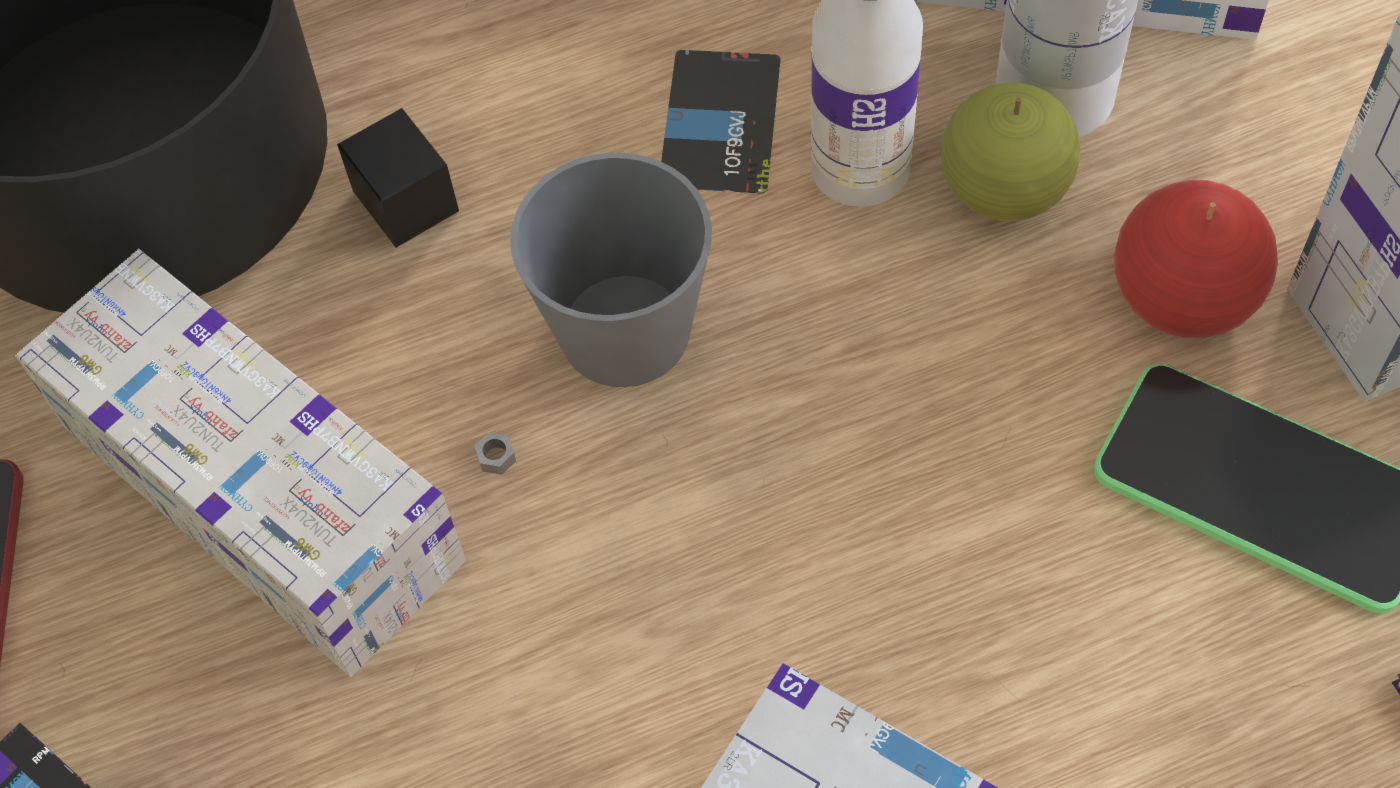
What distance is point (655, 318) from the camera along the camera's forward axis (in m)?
0.846

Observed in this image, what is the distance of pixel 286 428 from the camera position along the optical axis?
831mm

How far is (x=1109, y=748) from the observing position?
81.8cm

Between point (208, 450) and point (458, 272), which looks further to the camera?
point (458, 272)

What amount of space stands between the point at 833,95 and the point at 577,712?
0.978ft

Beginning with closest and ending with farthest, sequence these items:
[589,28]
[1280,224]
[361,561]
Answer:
[361,561], [1280,224], [589,28]

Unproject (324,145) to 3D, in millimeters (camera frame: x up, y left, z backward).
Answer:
(124, 188, -983)

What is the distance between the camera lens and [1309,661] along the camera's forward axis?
83.3 centimetres

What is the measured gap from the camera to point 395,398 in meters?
0.915

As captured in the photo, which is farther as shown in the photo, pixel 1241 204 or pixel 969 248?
pixel 969 248

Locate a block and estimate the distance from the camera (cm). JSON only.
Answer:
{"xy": [398, 177], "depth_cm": 92.7}

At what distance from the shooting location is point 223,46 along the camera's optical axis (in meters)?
1.018

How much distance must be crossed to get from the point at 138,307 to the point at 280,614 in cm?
14.9

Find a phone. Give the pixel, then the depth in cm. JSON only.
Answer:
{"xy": [1259, 484], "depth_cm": 86.6}

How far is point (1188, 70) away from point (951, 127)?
5.88 inches

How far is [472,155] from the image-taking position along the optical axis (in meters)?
0.982

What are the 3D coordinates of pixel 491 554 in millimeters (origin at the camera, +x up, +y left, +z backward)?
(-71, 93, -874)

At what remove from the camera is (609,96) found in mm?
997

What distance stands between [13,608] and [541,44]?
38.2cm
